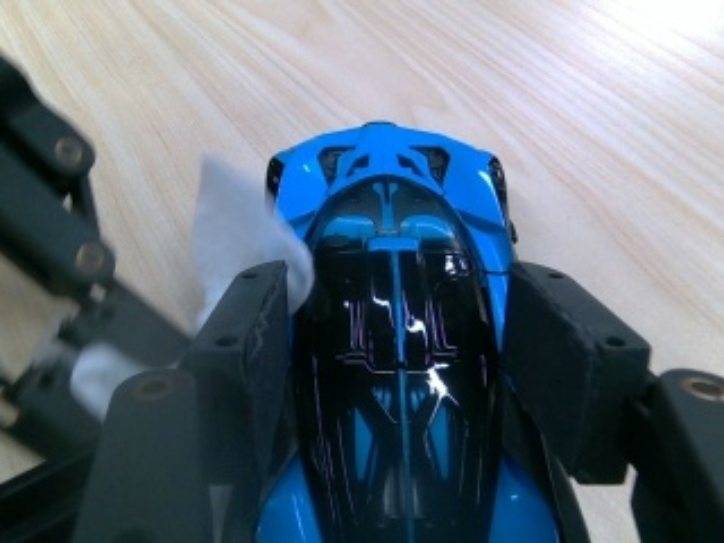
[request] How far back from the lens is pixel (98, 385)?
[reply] Roughly 90 mm.
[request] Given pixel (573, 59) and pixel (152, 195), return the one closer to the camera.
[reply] Pixel (152, 195) is in front.
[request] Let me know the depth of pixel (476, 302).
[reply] Somewhere near 93 mm.
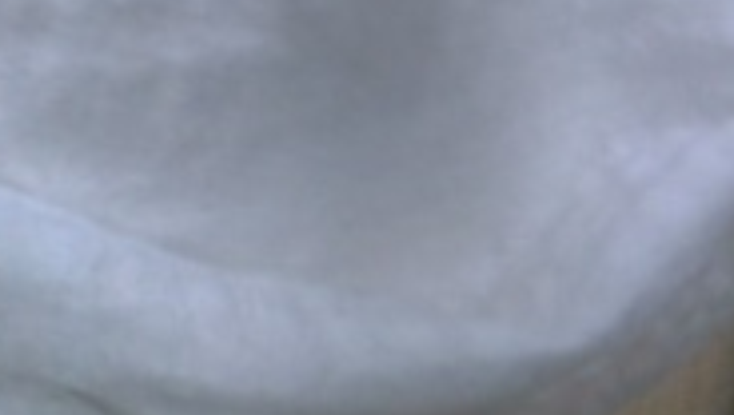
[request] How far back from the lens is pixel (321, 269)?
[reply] Roughly 89 mm.
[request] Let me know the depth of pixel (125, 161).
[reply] Somewhere near 94 mm.
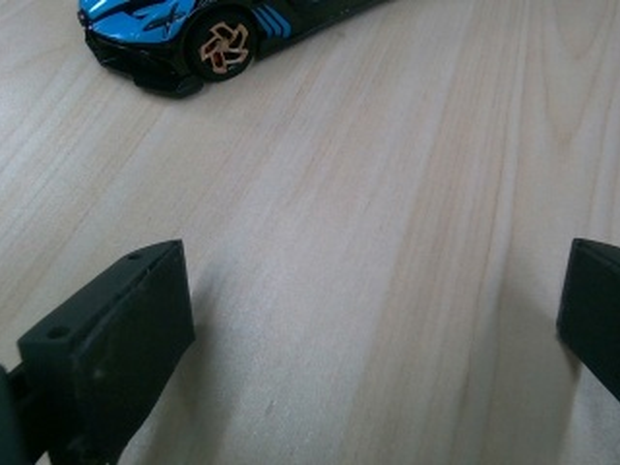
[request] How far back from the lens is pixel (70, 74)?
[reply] Roughly 144 mm.
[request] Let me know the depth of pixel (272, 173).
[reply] Somewhere near 122 mm.
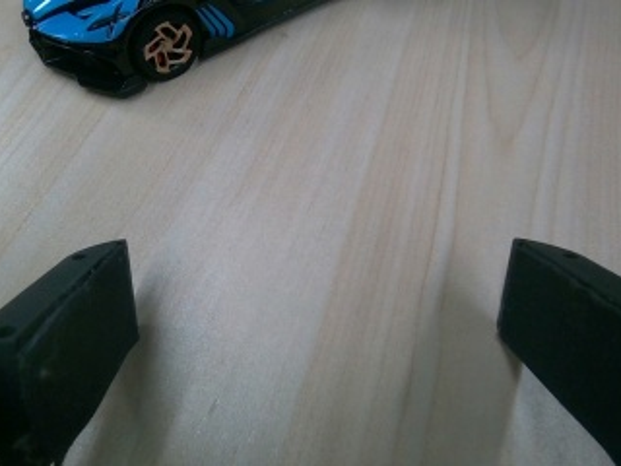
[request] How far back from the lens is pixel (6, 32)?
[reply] Roughly 141 mm.
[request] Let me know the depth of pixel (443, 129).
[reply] Somewhere near 134 mm.
